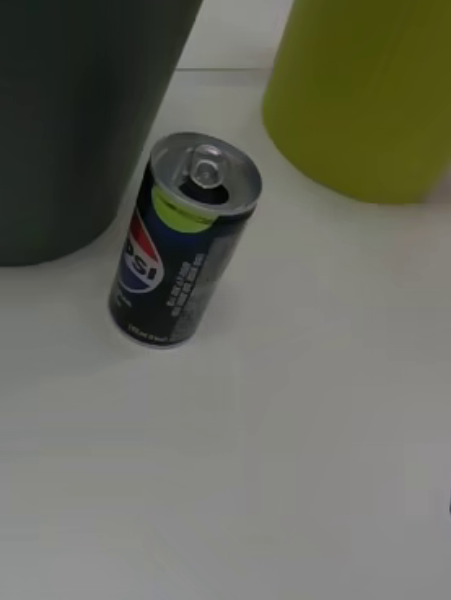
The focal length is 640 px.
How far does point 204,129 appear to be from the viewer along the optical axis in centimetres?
48.2

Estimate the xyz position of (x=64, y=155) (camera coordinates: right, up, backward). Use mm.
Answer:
(-75, 67, -297)

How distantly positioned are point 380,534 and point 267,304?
0.475 feet

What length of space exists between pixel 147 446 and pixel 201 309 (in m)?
0.07

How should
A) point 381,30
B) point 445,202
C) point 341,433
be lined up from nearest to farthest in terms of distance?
1. point 341,433
2. point 381,30
3. point 445,202

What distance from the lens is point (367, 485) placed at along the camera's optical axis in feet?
1.09

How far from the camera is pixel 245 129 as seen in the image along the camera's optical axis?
498mm

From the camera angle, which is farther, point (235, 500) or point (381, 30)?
point (381, 30)

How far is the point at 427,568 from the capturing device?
0.31 m

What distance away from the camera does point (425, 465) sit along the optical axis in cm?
35.2

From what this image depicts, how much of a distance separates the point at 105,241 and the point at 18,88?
137mm

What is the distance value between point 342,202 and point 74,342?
0.24 m

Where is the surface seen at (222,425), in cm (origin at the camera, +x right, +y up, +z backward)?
(-0.2, -6.5, -32.9)

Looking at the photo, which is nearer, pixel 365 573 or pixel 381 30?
pixel 365 573

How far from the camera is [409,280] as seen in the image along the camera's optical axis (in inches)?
17.52

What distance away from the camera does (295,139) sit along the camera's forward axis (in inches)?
18.66

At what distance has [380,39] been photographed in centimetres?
39.2

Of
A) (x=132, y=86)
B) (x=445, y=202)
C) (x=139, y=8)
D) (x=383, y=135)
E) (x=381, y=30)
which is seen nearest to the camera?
(x=139, y=8)

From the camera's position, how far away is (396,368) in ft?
1.28

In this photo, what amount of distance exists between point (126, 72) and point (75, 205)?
85mm

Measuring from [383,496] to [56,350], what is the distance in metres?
0.19

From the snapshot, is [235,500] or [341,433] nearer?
[235,500]

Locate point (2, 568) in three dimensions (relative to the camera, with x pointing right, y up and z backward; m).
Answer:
(-0.091, -0.110, -0.257)
